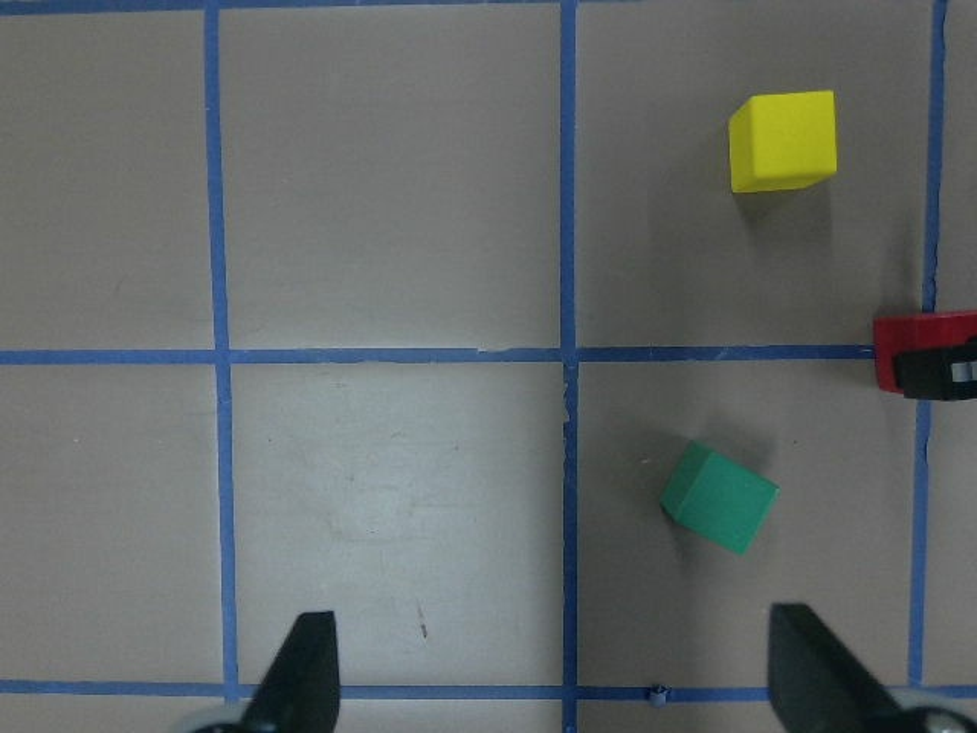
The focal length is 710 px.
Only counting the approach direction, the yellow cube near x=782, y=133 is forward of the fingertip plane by 11.2 inches.
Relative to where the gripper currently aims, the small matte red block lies 9.7 inches right and 1.9 inches up.
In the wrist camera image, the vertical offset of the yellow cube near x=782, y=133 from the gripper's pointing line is 6.6 inches up.
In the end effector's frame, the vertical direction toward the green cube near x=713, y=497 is down.
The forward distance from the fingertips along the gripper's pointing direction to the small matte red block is 11.2 inches.
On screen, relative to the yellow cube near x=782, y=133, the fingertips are lower.
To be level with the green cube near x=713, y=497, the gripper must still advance 10.7 inches.
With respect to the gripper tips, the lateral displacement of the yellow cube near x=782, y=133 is 6.2 inches right.
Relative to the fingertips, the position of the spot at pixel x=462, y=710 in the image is lower.
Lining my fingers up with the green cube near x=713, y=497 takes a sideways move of 4.8 inches right.
